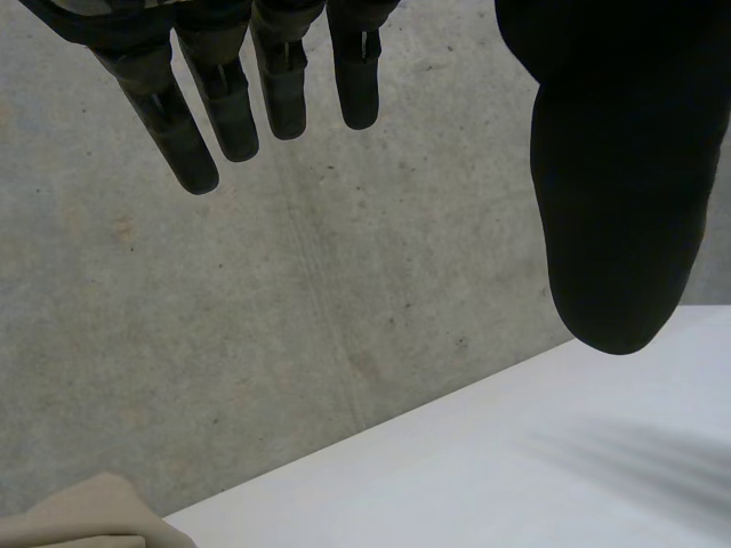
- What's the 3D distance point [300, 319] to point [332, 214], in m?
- 0.179 m.
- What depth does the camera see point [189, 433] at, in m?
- 0.644 m.
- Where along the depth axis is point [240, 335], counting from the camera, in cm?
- 67.7 cm.
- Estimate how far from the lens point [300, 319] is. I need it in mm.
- 707 mm.
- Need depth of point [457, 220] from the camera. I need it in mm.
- 807 mm.
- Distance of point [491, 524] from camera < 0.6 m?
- Yes.
